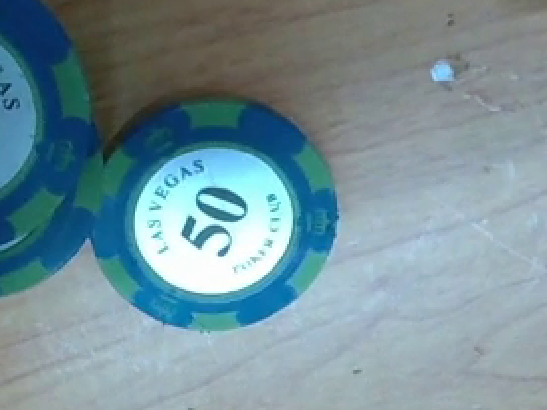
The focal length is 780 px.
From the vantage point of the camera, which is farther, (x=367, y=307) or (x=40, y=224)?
(x=367, y=307)

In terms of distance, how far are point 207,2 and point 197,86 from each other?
0.041 feet

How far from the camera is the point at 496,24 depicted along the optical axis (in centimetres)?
12.1

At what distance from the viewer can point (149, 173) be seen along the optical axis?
0.119m

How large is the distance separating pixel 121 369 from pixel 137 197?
34 mm

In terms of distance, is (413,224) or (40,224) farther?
(413,224)

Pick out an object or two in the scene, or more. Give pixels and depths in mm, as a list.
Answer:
- single such chip (215, 212): 123 mm

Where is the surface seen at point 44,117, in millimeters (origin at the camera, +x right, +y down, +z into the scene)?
(-30, -11, 100)

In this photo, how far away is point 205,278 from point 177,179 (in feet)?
0.059

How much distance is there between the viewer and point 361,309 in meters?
0.137

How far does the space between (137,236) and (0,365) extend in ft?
0.116

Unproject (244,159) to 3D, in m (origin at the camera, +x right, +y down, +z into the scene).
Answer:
(-0.005, -0.007, 0.120)

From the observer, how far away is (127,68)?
11.6 centimetres

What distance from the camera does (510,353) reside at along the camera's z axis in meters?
0.145

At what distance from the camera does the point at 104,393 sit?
0.136m

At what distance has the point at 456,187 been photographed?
131 millimetres

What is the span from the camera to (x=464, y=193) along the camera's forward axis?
0.431 feet
